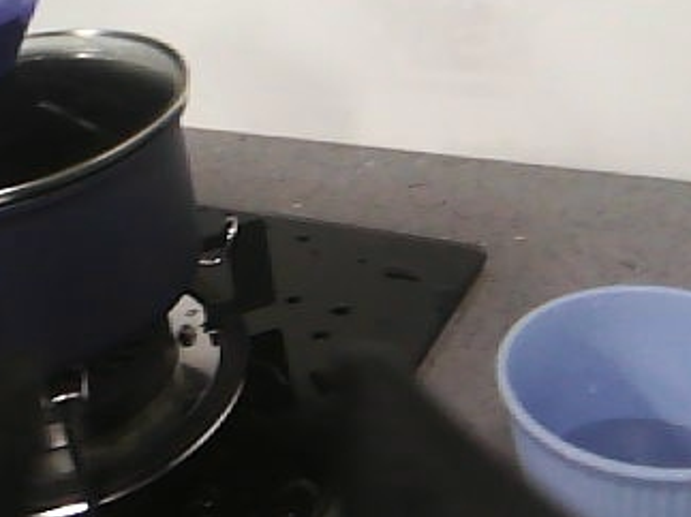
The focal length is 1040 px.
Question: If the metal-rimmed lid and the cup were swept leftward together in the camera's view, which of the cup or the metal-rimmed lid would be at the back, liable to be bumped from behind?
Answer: the cup

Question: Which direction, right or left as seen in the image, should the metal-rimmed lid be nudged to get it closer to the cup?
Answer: right

